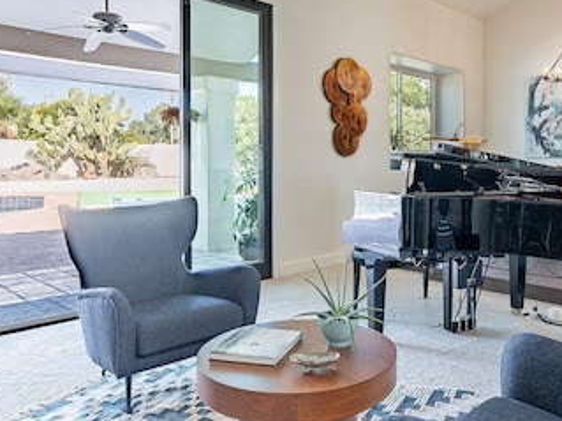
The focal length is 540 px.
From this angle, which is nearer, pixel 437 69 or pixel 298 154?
pixel 298 154

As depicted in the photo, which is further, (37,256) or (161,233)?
(37,256)

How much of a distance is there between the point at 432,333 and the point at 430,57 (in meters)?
4.38

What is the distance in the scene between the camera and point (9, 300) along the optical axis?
15.2 feet

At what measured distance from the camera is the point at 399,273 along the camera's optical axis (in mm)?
5056

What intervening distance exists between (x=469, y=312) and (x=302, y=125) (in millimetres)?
2567

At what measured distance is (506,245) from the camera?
231cm

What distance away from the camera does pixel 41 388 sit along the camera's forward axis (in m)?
2.83

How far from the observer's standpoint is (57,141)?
25.0 ft

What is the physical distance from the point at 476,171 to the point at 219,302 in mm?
1593

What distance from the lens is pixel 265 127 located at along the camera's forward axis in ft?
16.3

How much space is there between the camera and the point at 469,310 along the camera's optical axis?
135 inches

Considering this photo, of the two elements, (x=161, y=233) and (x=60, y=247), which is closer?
(x=161, y=233)

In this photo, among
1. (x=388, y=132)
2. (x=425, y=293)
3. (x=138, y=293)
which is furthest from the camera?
(x=388, y=132)

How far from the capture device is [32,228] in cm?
719

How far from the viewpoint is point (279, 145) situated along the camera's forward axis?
5.07 metres

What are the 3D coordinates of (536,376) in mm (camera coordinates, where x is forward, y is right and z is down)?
(1490, 731, 471)

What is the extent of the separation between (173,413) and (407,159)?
5.70 feet

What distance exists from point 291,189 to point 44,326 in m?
2.32

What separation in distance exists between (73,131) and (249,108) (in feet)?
12.2

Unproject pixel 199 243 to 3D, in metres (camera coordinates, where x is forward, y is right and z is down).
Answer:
(4.96, -0.69, 0.28)

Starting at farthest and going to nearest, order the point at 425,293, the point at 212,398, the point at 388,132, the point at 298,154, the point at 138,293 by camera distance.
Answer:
the point at 388,132 → the point at 298,154 → the point at 425,293 → the point at 138,293 → the point at 212,398

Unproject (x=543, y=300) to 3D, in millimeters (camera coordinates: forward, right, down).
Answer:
(3981, 2031, 693)
